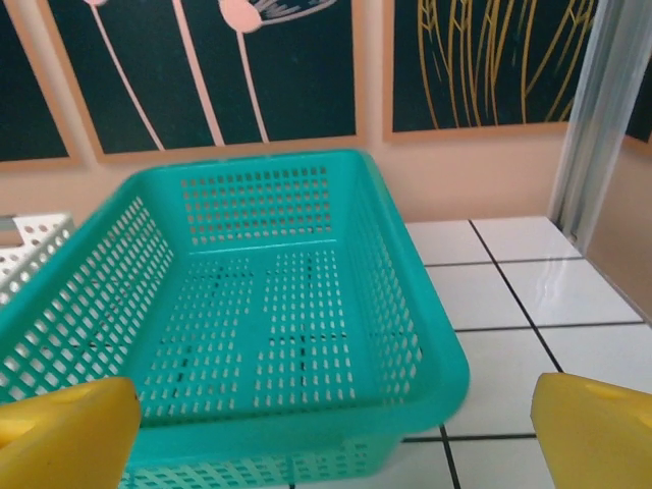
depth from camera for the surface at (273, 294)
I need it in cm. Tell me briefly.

Roughly 40.6 cm.

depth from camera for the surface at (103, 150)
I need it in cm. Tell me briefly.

Roughly 48.4 cm.

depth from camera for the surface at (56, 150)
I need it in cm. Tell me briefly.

Roughly 48.4 cm.

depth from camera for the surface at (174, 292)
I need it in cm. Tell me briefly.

Roughly 41.9 cm.

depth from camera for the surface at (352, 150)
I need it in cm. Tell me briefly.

Roughly 44.5 cm.

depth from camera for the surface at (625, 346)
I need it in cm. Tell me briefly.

Roughly 32.0 cm.

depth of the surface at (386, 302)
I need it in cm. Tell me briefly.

28.8 cm, roughly.

